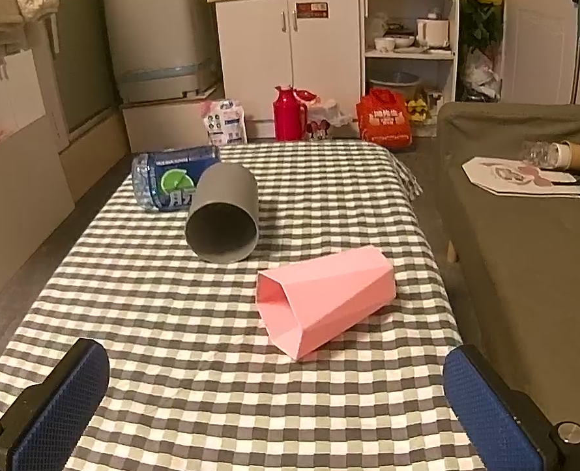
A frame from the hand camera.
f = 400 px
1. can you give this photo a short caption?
containers lying on a checkered tablecloth
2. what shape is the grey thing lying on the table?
a hollow cylinder
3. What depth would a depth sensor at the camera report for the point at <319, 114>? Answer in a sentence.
Relative to the camera, the point at <319, 114> sits at a depth of 1.741 m.
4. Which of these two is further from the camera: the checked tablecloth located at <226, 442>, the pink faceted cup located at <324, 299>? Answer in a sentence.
From the camera's viewpoint, the farther of the checked tablecloth located at <226, 442> and the pink faceted cup located at <324, 299> is the pink faceted cup.
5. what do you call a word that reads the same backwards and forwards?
a palindrome
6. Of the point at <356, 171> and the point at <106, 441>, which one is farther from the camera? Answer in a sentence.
Of the point at <106, 441> and the point at <356, 171>, the one sitting further away is the point at <356, 171>.
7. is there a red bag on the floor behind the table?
yes, there is
